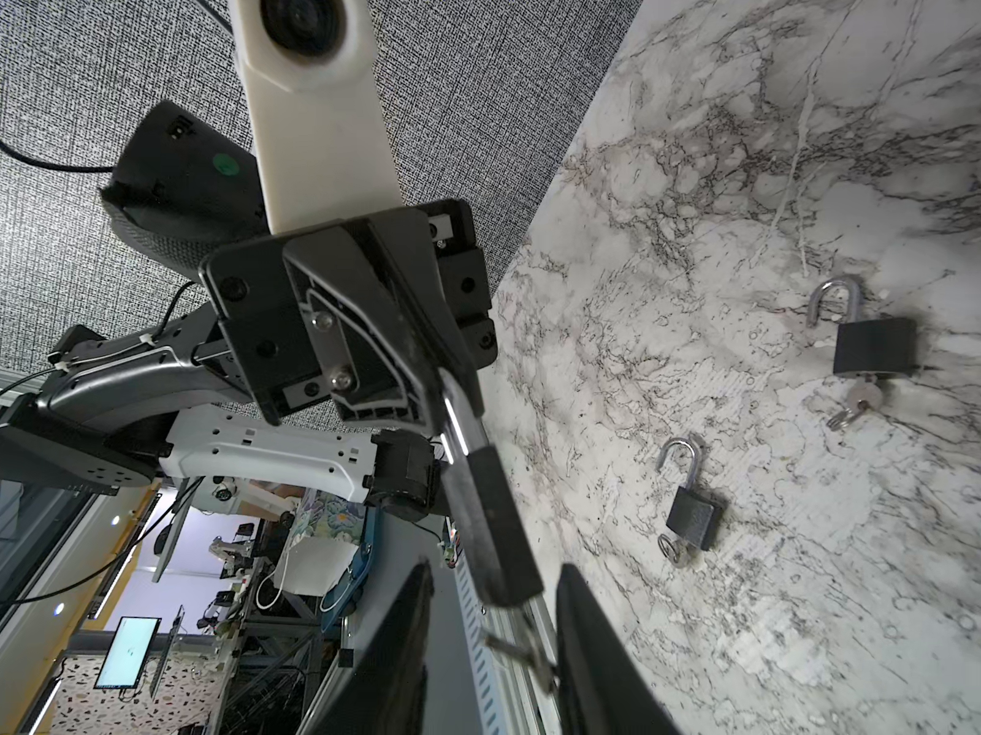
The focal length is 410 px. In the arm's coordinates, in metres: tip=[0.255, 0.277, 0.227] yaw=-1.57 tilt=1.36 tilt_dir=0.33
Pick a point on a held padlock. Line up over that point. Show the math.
Held padlock: at (493, 521)
Spot straight below the gripper: (890, 654)
Error right in the picture ≈ 0.019 m (measured in the arm's xy plane; from this camera angle, the point appears left of the landing spot)
Error up in the picture ≈ 0.006 m
Picture right, in the arm's axes = (cos(yaw), sin(yaw)) = (cos(-1.57), sin(-1.57)) = (0.001, -1.000)
Picture up, in the arm's axes = (-sin(yaw), cos(yaw)) = (1.000, 0.001)
Move = error right × picture right + error up × picture up = 0.019 × (0.001, -1.000) + 0.006 × (1.000, 0.001) = (0.006, -0.019) m
New position = tip + move = (0.255, 0.277) + (0.006, -0.019) = (0.261, 0.258) m
Distance to move = √(0.006² + (-0.019)²) = 0.01992 m
Lined up already (within 0.02 m)? 0.01992 < 0.02, so yes
